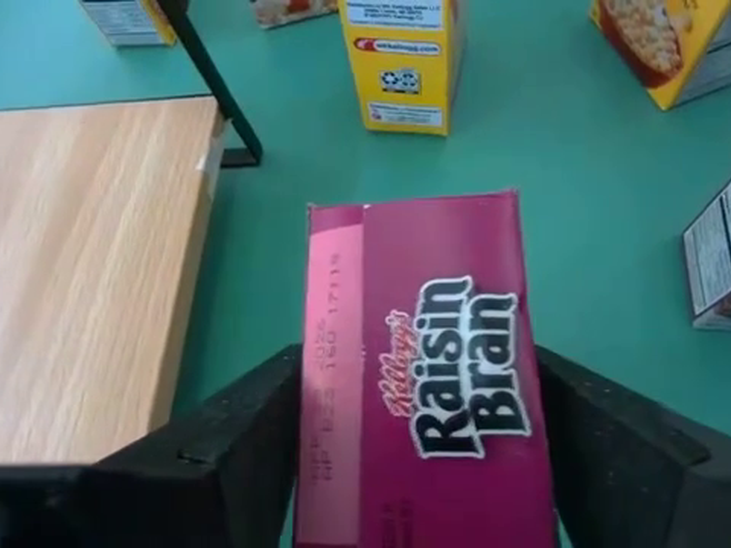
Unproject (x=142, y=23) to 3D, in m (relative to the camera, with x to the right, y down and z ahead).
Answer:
(-0.129, -0.145, 0.285)

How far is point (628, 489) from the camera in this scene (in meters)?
0.067

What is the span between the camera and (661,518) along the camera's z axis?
0.200ft

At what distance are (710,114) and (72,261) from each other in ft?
0.940

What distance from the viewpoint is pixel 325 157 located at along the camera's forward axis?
0.825 ft

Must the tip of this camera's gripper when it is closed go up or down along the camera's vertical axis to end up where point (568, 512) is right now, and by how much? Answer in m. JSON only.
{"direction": "down", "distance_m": 0.021}

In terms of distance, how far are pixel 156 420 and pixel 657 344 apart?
0.623ft

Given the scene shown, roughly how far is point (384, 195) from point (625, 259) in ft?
0.360

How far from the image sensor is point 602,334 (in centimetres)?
19.6

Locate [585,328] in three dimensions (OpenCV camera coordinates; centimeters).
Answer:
(8.9, 2.2, 19.8)

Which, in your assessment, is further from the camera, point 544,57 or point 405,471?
point 544,57

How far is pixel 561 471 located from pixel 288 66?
258 millimetres

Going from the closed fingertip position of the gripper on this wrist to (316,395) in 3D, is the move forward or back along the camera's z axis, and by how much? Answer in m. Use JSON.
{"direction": "back", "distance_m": 0.026}

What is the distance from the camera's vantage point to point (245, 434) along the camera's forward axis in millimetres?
67

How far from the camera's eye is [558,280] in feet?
0.680

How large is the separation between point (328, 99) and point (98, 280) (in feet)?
0.484

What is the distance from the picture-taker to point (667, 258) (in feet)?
0.668

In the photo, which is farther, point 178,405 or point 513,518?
point 178,405

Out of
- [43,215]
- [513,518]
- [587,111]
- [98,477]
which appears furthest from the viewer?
[587,111]

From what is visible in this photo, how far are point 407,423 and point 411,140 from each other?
0.192m

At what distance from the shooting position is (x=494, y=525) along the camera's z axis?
0.071 m

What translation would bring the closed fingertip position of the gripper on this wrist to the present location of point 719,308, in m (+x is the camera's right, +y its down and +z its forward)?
(0.115, -0.008, 0.063)

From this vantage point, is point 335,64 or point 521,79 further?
point 335,64

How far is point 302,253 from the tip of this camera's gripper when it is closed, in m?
0.133

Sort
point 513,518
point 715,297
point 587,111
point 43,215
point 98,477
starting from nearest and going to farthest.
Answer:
1. point 98,477
2. point 513,518
3. point 715,297
4. point 43,215
5. point 587,111

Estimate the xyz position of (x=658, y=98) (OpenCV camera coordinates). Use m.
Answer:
(0.138, -0.083, 0.229)

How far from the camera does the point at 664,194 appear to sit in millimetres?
214
